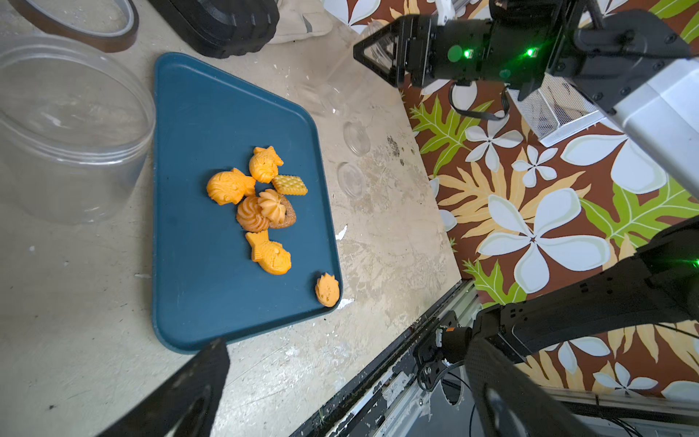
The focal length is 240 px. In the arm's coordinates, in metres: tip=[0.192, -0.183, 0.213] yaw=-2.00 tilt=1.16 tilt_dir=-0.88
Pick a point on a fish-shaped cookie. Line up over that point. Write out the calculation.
Fish-shaped cookie: pixel (270, 255)
Where the gripper would land: (191, 356)
Error right in the picture ~ 0.052 m
Error up in the picture ~ 0.096 m
Picture right, in the arm's axes = (cos(yaw), sin(yaw)) = (cos(-2.00), sin(-2.00)) = (-0.416, -0.909)
Picture up, in the arm's axes = (-sin(yaw), cos(yaw)) = (0.909, -0.416)
Move = error right * picture right + error up * picture up = 0.052 * (-0.416, -0.909) + 0.096 * (0.909, -0.416) = (0.066, -0.087) m
New position = tip + move = (0.192, -0.183) + (0.066, -0.087) = (0.258, -0.270) m
Distance to move = sqrt(0.066**2 + (-0.087)**2) = 0.109 m
Lined up before the move (within 0.02 m)? 0.109 >= 0.02, so no
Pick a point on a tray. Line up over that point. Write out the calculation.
Tray: pixel (217, 296)
Where the gripper would land: (191, 356)
Error right in the picture ~ 0.009 m
Error up in the picture ~ 0.050 m
Picture right, in the arm's axes = (cos(yaw), sin(yaw)) = (cos(-2.00), sin(-2.00)) = (-0.416, -0.909)
Picture up, in the arm's axes = (-sin(yaw), cos(yaw)) = (0.909, -0.416)
Move = error right * picture right + error up * picture up = 0.009 * (-0.416, -0.909) + 0.050 * (0.909, -0.416) = (0.042, -0.029) m
New position = tip + move = (0.192, -0.183) + (0.042, -0.029) = (0.234, -0.212) m
Distance to move = sqrt(0.042**2 + (-0.029)**2) = 0.051 m
Lined up before the move (within 0.02 m)? 0.051 >= 0.02, so no
